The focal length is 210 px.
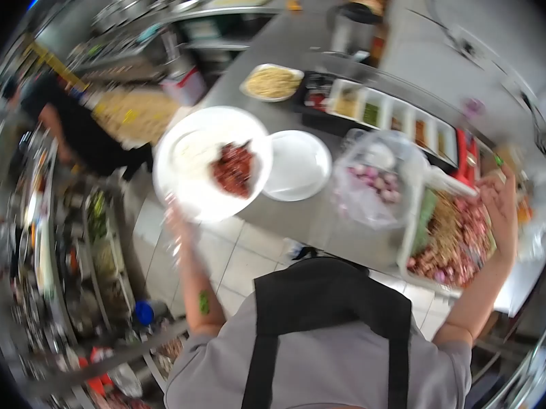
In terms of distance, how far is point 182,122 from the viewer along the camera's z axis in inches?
16.89

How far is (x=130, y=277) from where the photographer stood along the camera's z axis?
4.128 ft

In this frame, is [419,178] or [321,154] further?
[321,154]

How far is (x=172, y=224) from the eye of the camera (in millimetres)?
370

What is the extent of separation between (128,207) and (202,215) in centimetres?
152.5

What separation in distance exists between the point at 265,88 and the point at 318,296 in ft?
1.72

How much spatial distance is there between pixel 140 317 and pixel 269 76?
60.93 inches

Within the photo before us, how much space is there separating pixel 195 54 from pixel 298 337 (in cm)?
192.9

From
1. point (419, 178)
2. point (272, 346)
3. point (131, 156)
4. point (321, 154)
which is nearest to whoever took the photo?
point (272, 346)

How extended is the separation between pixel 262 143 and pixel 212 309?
361 mm

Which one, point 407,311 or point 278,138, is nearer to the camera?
point 407,311

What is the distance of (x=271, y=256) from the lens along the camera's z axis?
1.23 m

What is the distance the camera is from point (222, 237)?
1362 millimetres

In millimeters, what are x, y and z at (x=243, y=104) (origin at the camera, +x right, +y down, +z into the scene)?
(-103, -337, 646)

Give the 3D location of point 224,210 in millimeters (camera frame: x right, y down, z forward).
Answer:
(-97, 13, 414)

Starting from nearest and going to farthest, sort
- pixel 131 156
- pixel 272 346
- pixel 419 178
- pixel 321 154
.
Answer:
1. pixel 272 346
2. pixel 419 178
3. pixel 321 154
4. pixel 131 156

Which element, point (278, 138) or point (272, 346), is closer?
point (272, 346)

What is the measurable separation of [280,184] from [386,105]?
14.09 inches

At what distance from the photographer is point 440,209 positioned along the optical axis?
32.9cm

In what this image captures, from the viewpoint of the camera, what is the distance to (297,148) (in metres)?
0.50

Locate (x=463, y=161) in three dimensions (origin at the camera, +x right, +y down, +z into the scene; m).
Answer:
(0.511, -0.122, 0.380)

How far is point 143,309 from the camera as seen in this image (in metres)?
1.07

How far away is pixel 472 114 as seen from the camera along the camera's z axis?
34.9 cm
